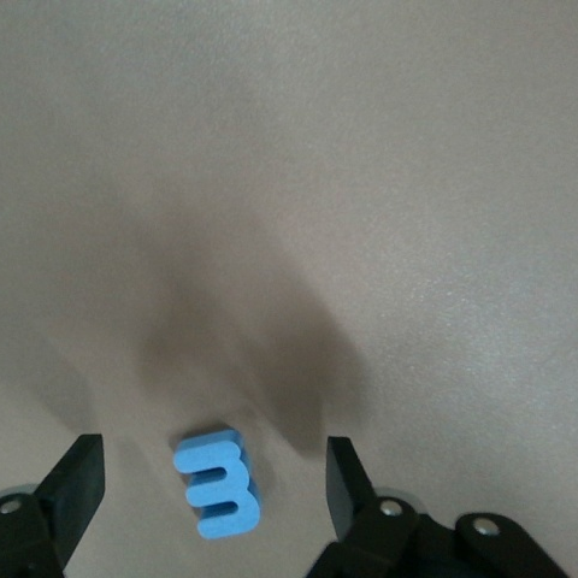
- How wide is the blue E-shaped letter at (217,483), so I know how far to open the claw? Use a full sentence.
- The span of the blue E-shaped letter at (217,483) from edge to edge is 2.4 centimetres.
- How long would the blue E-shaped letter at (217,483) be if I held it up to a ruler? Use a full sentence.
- The span of the blue E-shaped letter at (217,483) along its longest direction is 3.7 centimetres.
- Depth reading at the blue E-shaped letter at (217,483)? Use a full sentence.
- From the lens, the blue E-shaped letter at (217,483) is about 15.9 centimetres away.
